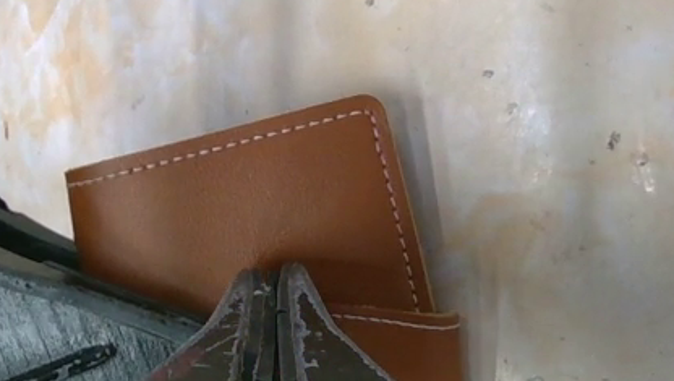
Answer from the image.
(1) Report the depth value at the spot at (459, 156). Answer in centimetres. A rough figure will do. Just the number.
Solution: 15
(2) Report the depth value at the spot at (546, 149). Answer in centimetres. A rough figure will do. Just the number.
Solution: 13
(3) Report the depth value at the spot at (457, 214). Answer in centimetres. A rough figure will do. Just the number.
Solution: 15
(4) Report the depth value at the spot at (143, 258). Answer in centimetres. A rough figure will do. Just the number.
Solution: 15
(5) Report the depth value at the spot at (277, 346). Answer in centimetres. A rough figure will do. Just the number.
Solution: 10
